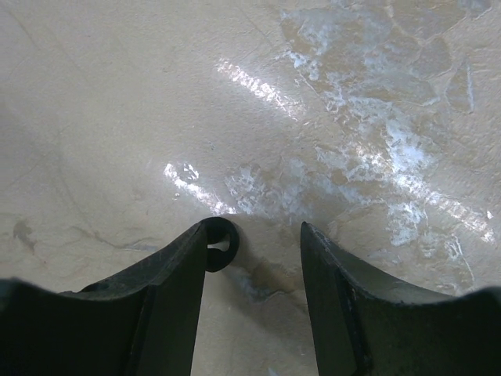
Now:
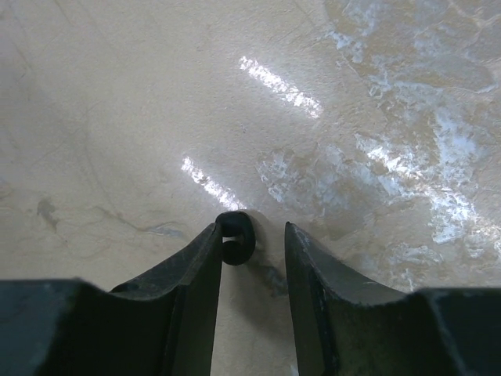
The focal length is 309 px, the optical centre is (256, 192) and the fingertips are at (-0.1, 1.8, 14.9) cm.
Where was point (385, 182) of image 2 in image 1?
[345, 192]
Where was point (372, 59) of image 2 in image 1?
[327, 76]
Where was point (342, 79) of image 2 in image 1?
[301, 96]
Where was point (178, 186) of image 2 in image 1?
[152, 203]
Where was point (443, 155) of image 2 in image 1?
[396, 164]
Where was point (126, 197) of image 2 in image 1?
[102, 215]
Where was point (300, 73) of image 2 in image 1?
[261, 91]
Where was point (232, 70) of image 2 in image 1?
[197, 90]
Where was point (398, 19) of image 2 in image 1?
[348, 38]
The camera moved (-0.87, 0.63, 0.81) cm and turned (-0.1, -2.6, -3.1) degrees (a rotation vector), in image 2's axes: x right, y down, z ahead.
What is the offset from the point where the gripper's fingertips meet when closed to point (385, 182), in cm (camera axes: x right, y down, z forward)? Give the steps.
In image 1: (345, 192)
Lens distortion: small
Without the rotation = (345, 192) rotated by (0.1, 2.6, 3.1) degrees = (360, 197)
Disparity in x = 360 - 385 = -25 px
Pixels from centre = 360 - 256 = 104 px
Depth = (focal length * move right - pixels from centre * move ahead) / disparity = (309 * (-0.87) - 104 * 0.81) / (-25) = (-268.83 - 84.24) / (-25) = -353.07 / (-25) = 14.1 cm
Right of the camera = (x - centre x) * depth / focal length = (385 - 256) * 14.1 / 309 = 5.9 cm
Down from the camera = (y - centre y) * depth / focal length = (182 - 192) * 14.1 / 309 = -0.5 cm
Offset = (right, down, depth) - fingertips = (5.9, -0.5, 14.1) - (-0.1, 1.8, 14.9) = (6.0, -2.3, -0.8) cm
Would the fingertips close on that exact spot? no
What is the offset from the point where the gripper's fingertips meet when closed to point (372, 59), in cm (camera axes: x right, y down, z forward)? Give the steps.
In image 1: (327, 76)
Lens distortion: small
Without the rotation = (327, 76) rotated by (0.1, 2.6, 3.1) degrees = (348, 78)
Disparity in x = 348 - 372 = -24 px
Pixels from centre = 348 - 256 = 92 px
Depth = (focal length * move right - pixels from centre * move ahead) / disparity = (309 * (-0.87) - 92 * 0.81) / (-24) = (-268.83 - 74.52) / (-24) = -343.35 / (-24) = 14.3 cm
Right of the camera = (x - centre x) * depth / focal length = (372 - 256) * 14.3 / 309 = 5.4 cm
Down from the camera = (y - centre y) * depth / focal length = (59 - 192) * 14.3 / 309 = -6.2 cm
Offset = (right, down, depth) - fingertips = (5.4, -6.2, 14.3) - (-0.1, 1.8, 14.9) = (5.5, -8.0, -0.6) cm
Would the fingertips close on that exact spot? no
